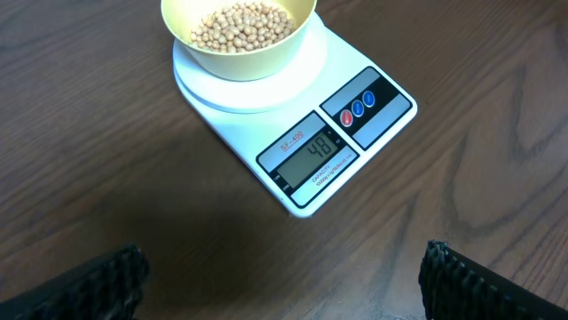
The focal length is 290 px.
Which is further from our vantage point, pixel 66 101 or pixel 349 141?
pixel 66 101

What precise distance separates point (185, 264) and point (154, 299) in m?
0.03

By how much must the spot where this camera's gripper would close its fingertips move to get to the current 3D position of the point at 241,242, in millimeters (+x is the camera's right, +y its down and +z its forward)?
(-33, 29, 128)

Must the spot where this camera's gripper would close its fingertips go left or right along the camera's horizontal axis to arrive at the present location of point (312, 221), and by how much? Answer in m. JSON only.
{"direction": "right", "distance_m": 0.022}

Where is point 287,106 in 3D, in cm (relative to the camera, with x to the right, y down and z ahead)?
(0.1, -4.7, 24.7)

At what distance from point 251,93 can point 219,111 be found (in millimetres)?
32

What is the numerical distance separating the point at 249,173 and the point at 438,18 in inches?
10.89

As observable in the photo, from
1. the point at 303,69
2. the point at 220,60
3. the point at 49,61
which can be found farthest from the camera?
the point at 49,61

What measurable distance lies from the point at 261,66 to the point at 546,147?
26.0cm

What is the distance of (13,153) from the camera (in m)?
0.26

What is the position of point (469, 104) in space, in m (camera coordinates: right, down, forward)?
(0.176, -0.054, 0.274)

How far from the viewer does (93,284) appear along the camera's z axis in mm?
70

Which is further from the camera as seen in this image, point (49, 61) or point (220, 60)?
point (49, 61)

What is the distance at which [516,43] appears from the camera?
1.002 feet

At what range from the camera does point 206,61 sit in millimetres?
215

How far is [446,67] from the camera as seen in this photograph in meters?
0.29

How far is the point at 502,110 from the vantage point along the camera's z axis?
270mm

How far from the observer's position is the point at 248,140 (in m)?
0.23

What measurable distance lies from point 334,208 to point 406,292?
7.8cm

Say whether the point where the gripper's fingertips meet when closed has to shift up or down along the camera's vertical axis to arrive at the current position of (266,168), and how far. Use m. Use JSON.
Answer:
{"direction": "up", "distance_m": 0.028}

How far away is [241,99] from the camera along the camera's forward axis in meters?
0.24

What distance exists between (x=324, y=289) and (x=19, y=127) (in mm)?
311

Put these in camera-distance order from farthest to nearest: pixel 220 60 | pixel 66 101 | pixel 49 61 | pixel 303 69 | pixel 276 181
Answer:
1. pixel 49 61
2. pixel 66 101
3. pixel 303 69
4. pixel 276 181
5. pixel 220 60

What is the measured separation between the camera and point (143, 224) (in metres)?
0.23

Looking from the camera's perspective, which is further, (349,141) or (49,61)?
(49,61)

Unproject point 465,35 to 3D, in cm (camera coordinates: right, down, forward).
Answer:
(19.6, -13.7, 31.1)

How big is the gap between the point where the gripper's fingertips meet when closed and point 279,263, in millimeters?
129
